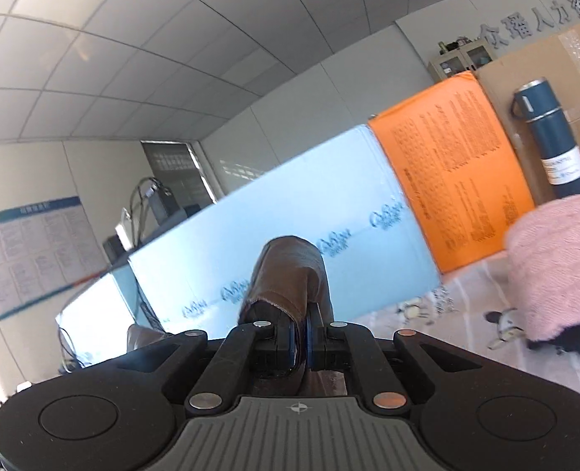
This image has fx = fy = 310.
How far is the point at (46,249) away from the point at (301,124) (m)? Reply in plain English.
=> ~3.42 meters
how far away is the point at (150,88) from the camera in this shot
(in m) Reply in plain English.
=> 2.62 meters from the camera.
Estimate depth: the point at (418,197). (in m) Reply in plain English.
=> Maybe 0.49 meters.
